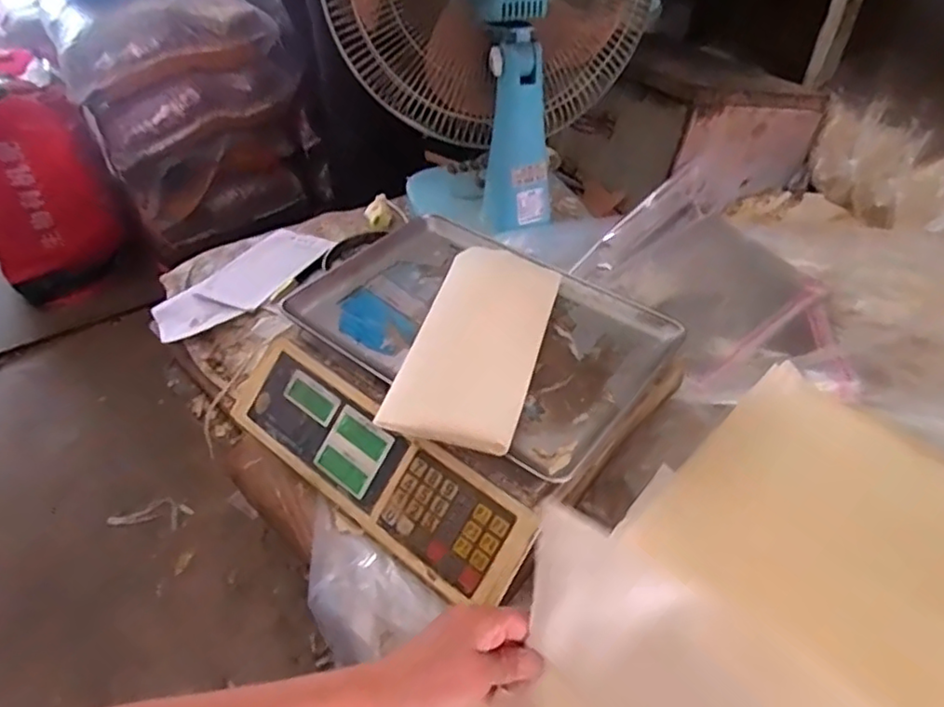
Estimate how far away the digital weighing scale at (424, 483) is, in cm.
63.6
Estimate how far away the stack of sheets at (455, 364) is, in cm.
58.6
